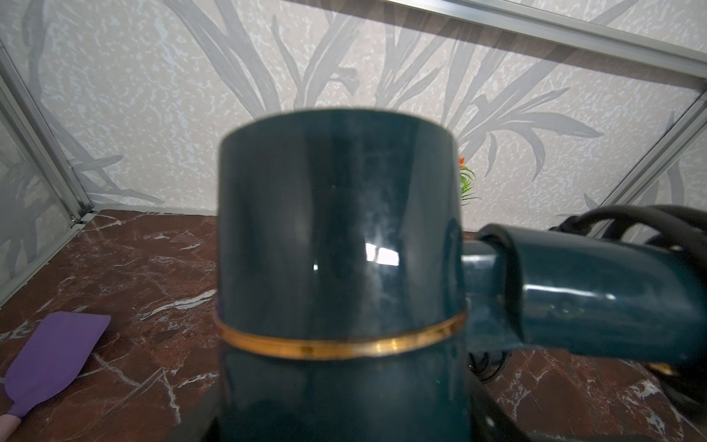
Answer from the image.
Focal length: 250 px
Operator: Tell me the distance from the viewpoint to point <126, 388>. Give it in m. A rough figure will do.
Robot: 0.28m.
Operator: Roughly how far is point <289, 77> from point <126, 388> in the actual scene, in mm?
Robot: 447mm.
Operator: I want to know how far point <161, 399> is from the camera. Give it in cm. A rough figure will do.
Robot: 28cm.
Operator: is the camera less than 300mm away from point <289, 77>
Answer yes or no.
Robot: No.
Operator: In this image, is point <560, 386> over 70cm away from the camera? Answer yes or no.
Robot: No.
